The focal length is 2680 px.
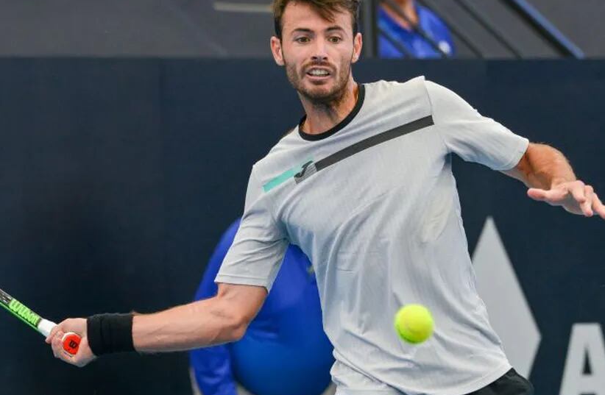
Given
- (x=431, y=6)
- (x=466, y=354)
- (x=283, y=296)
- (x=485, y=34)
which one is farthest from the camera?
(x=485, y=34)

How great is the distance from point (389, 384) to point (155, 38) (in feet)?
18.8

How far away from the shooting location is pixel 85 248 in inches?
420

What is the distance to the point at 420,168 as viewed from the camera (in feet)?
23.8

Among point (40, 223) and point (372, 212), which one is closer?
point (372, 212)

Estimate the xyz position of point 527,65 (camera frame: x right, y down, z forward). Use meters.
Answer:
(0.95, -0.56, 11.39)

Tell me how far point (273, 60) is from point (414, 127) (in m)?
3.55

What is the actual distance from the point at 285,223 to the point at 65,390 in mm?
3343

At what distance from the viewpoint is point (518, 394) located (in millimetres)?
7140

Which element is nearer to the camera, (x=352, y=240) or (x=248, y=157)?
(x=352, y=240)

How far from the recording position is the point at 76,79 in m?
10.5

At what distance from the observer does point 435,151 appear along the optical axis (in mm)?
7322

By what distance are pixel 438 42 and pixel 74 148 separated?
3279mm

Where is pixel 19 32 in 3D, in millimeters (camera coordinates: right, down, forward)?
(-1293, -753, 12251)

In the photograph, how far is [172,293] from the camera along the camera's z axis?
10.8 m

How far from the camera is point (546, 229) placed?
11.5 m

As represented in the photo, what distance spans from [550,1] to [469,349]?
901 cm

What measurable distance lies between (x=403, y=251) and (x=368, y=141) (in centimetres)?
41

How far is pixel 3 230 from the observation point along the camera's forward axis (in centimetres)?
1043

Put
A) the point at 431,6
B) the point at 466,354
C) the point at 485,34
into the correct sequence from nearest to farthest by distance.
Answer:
1. the point at 466,354
2. the point at 431,6
3. the point at 485,34

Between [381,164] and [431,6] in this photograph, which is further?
[431,6]

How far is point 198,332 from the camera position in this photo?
7.47 meters

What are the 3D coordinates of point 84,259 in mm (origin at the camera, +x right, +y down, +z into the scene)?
(-868, 246, 10668)
